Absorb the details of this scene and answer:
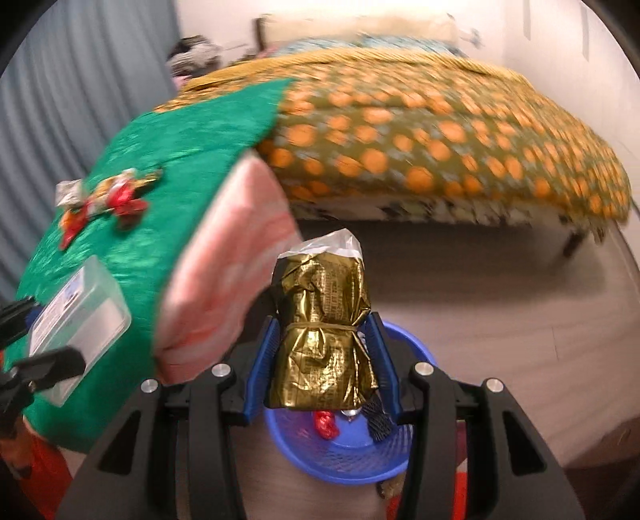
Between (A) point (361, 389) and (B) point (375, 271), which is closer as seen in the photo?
(A) point (361, 389)

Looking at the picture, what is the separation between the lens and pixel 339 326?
10.6cm

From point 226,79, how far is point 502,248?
1.350 metres

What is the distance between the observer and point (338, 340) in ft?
0.332

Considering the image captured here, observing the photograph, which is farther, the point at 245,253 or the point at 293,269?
the point at 245,253

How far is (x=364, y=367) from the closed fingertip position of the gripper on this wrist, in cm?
3.6

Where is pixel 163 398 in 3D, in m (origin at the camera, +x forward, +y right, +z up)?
(0.061, -0.052, -0.045)

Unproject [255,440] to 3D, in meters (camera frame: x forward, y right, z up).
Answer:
(0.469, -0.159, -0.426)

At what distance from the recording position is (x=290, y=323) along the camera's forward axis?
0.107 metres

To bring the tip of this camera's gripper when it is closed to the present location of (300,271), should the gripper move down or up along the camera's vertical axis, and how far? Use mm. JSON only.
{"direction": "up", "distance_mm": 33}

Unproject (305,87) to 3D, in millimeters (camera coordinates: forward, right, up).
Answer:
(477, -37, 424)

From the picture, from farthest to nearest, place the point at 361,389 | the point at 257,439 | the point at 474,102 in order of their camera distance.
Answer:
the point at 257,439 > the point at 474,102 > the point at 361,389

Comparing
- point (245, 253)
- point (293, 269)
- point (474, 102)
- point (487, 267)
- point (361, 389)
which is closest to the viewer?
point (361, 389)

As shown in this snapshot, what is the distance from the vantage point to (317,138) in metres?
0.421

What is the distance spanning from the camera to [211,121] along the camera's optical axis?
0.439 meters

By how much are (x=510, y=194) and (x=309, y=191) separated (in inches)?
16.35

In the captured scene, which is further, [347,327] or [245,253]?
[245,253]

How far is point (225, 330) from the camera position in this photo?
30.1 cm

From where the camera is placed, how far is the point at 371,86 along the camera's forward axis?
431 mm

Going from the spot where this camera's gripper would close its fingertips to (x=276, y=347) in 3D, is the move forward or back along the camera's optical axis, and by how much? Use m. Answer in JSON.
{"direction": "back", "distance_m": 0.026}

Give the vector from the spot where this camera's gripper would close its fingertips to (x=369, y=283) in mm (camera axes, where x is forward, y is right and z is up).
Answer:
(560, 138, -16)

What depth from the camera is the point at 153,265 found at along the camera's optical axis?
0.589 feet

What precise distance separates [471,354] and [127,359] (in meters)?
0.680

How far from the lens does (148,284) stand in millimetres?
163

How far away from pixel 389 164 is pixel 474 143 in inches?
7.34

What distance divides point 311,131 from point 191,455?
48.6cm

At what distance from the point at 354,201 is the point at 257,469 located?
27.62 inches
